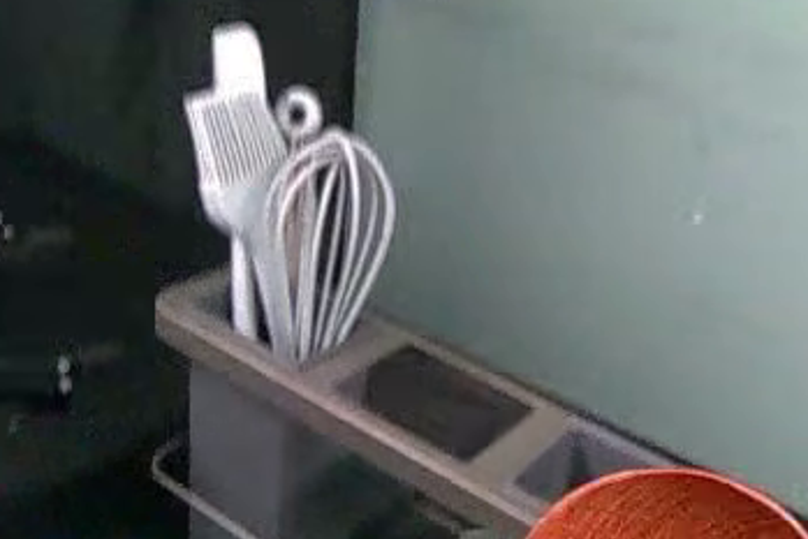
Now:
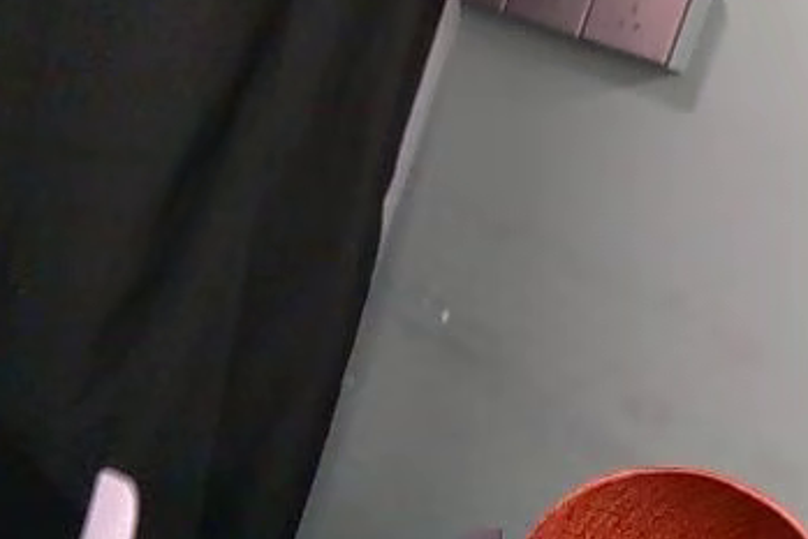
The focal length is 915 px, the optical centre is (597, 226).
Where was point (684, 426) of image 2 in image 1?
[684, 39]
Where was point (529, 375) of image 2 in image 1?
[531, 23]
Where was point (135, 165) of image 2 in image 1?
out of view
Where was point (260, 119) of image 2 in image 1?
out of view
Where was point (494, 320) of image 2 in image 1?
out of view
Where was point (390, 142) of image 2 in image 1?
out of view
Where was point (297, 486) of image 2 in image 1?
hidden
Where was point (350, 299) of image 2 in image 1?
out of view
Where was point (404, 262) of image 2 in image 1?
out of view
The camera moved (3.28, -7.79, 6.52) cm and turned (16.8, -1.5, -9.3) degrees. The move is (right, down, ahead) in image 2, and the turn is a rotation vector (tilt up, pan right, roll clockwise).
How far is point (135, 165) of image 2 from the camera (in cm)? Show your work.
Same point in image 1: out of view, so can't triangulate
Depth by eye ≈ 78.5 cm
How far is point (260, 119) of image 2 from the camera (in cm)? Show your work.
Same point in image 1: out of view, so can't triangulate
Depth by eye ≈ 83.2 cm
